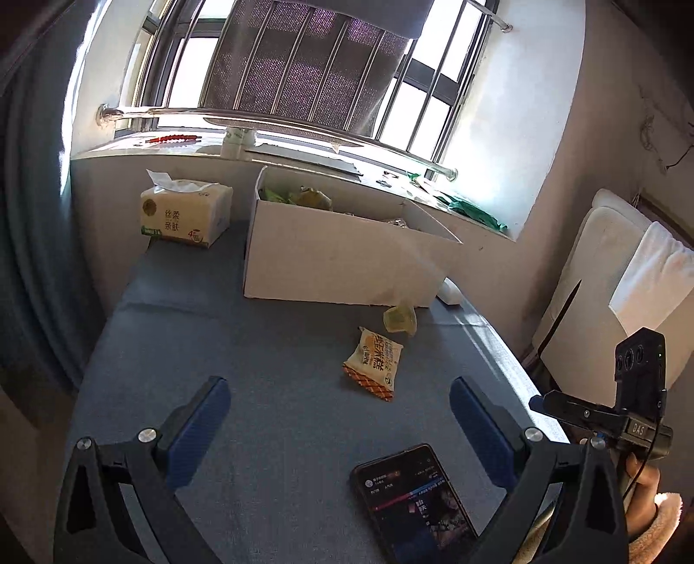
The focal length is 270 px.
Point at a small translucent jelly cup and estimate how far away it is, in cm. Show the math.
Pixel: (400, 319)
Opposite edges: (383, 319), (416, 319)
Span in pixels = 416 - 383 = 33 px
Real span ≈ 4.2 cm
Depth = focal length · real span / span in pixels = 270 · 4.2 / 33 = 34.4 cm
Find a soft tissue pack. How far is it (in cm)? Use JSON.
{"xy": [185, 213], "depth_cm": 32.3}
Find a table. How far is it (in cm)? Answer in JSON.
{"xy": [269, 347], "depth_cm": 25.6}
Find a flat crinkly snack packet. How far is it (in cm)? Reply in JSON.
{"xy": [374, 362], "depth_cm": 26.0}
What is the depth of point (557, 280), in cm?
87.2
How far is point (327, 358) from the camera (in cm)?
26.9
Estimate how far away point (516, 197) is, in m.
0.67
